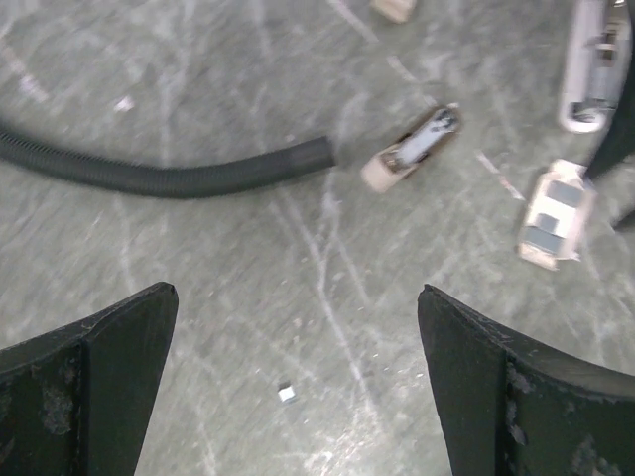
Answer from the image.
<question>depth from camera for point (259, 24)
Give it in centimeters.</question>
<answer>About 34.1 centimeters</answer>
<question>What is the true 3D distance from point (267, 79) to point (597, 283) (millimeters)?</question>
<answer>About 302 millimeters</answer>
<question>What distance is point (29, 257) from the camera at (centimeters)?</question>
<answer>About 34.1 centimeters</answer>
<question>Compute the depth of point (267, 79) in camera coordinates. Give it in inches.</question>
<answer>About 13.4 inches</answer>
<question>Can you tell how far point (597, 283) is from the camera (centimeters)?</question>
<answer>About 32.9 centimeters</answer>
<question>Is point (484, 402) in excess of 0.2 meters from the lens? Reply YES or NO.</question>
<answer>NO</answer>
